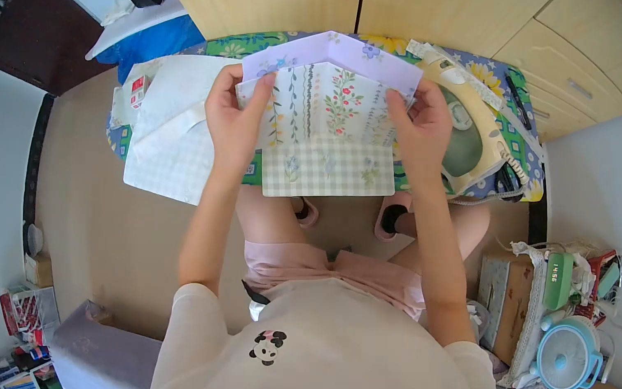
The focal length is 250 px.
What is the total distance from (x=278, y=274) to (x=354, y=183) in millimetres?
248

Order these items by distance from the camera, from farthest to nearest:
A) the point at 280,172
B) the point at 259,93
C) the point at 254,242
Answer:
the point at 254,242 → the point at 280,172 → the point at 259,93

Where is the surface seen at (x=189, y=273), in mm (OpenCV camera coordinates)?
(-165, 104, 304)

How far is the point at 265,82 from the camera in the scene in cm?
23.3

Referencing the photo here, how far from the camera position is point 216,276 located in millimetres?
319

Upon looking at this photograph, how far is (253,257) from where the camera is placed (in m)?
0.495

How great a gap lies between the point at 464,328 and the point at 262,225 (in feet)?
1.270

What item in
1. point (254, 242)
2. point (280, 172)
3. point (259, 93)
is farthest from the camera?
point (254, 242)

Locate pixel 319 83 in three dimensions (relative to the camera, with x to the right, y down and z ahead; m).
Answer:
(0.011, -0.131, 0.279)

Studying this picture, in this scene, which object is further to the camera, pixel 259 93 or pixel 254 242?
pixel 254 242

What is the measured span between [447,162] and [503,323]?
68.1 cm

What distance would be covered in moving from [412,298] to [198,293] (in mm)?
416

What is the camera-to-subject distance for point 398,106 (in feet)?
0.781

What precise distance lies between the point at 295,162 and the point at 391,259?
345mm

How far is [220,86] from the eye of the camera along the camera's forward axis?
0.222 meters

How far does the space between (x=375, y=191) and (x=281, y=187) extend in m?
0.145

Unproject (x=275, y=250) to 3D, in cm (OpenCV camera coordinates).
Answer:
(-6.9, 10.9, 48.2)

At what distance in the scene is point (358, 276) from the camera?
1.659 ft

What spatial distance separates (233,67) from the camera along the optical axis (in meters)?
0.220

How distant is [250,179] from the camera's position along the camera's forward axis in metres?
0.386

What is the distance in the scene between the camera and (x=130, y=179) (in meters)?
0.379
